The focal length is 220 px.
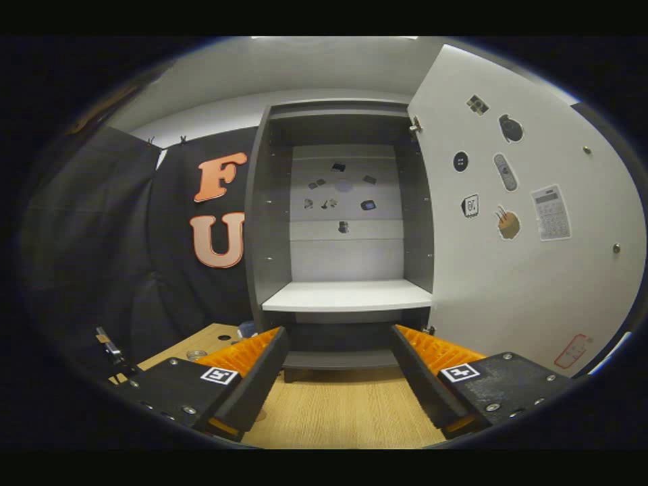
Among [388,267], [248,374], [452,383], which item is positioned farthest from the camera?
[388,267]

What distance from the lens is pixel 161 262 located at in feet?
3.33

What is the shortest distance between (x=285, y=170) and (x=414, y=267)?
558 millimetres

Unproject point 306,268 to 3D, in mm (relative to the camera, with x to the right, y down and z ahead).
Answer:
(-66, 105, 778)

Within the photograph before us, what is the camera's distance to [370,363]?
0.50 metres

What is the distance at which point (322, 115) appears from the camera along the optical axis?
53.2 centimetres

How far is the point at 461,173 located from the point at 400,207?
0.46 metres

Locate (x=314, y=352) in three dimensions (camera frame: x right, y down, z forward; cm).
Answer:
(-3.2, 37.1, 56.8)

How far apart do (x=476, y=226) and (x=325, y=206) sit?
22.75 inches

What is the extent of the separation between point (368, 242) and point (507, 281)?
57.4cm

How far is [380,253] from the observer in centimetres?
75.2

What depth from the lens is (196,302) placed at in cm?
102.5

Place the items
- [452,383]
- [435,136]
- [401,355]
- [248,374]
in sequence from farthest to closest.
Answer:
[435,136], [401,355], [248,374], [452,383]

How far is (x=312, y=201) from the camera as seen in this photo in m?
0.79

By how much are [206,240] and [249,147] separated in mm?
607

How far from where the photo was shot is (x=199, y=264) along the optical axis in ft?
3.35

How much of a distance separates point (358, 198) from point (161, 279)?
1.21m

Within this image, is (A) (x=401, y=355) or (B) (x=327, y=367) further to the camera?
(B) (x=327, y=367)

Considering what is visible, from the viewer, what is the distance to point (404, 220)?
0.70 metres

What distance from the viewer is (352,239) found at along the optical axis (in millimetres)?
768

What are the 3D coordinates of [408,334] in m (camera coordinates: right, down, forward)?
(0.054, 0.067, 0.119)

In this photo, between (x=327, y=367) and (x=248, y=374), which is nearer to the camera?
(x=248, y=374)

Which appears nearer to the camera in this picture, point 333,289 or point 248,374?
point 248,374
